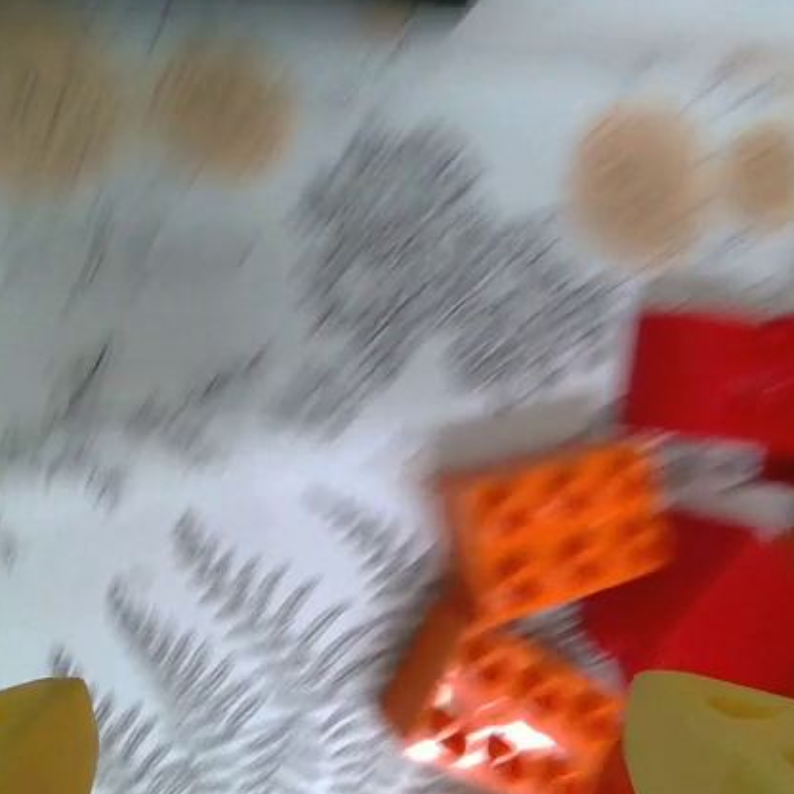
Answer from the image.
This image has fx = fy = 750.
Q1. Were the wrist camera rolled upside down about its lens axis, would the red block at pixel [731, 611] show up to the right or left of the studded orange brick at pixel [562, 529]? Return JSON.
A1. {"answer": "left"}

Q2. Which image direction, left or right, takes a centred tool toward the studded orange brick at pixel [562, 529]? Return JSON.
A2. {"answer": "right"}

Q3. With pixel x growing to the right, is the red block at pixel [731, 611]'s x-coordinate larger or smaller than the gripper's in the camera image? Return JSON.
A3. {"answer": "larger"}

